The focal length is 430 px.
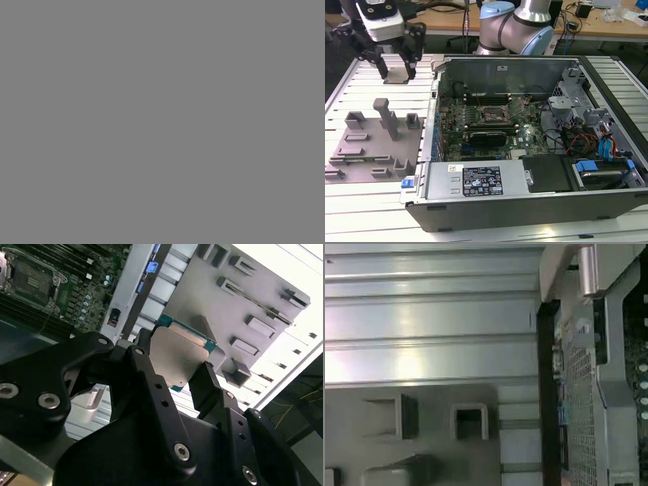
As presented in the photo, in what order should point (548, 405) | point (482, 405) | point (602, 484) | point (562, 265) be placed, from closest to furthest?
point (602, 484), point (562, 265), point (482, 405), point (548, 405)

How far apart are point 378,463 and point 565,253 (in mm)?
243

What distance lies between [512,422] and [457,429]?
0.06 metres

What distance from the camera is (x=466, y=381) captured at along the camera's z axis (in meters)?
0.39

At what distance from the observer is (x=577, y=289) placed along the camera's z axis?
302 mm

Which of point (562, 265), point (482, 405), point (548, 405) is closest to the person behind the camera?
point (562, 265)

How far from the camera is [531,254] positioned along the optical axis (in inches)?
15.97

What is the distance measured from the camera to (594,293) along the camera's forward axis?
23.4 cm

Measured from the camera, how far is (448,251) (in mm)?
407

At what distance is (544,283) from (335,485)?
243mm

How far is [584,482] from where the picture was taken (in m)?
0.27

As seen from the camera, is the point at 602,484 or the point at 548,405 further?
the point at 548,405

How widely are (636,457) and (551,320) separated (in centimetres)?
18.6

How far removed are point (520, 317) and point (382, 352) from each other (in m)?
0.13

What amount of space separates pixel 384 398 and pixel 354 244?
0.15 metres

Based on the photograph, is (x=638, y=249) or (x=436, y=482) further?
(x=436, y=482)

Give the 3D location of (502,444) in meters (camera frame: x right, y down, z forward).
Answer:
(0.014, 0.073, 0.382)

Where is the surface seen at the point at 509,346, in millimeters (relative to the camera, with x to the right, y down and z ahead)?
(22, -16, 394)

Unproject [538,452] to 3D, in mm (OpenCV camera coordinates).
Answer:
(48, 79, 380)

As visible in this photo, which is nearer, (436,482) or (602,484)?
(602,484)

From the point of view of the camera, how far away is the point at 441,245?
16.04 inches

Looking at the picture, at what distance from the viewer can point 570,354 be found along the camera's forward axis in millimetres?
307

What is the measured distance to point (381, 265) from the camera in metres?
0.41
